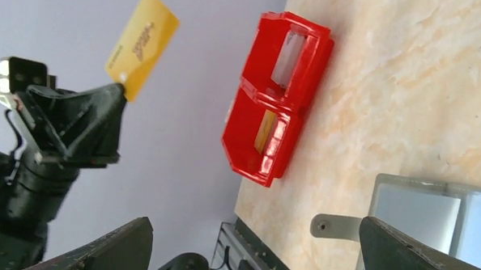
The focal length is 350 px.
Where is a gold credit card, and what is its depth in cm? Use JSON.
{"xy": [154, 23], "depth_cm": 28.6}
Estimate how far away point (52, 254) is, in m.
0.728
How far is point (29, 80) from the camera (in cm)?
37.6
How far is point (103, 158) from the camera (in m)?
0.353
